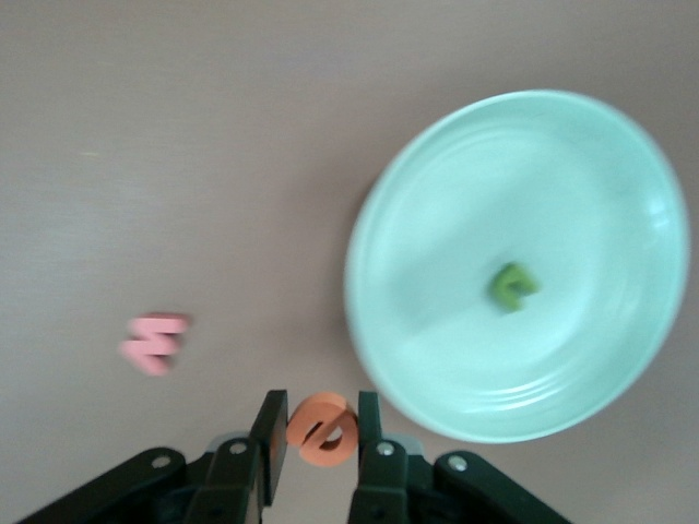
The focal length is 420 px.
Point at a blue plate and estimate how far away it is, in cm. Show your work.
Position in the image: (542, 185)
Endpoints: (517, 93), (517, 440)
Size in pixels = 440 - 93 = 347 px
Actual size ≈ 20.0 cm
Distance from the camera = focal length * actual size / size in pixels = 420 * 20.0 / 347 = 24.2 cm
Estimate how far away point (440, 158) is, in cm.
23.0
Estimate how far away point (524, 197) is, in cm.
24.5
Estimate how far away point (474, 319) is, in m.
0.256
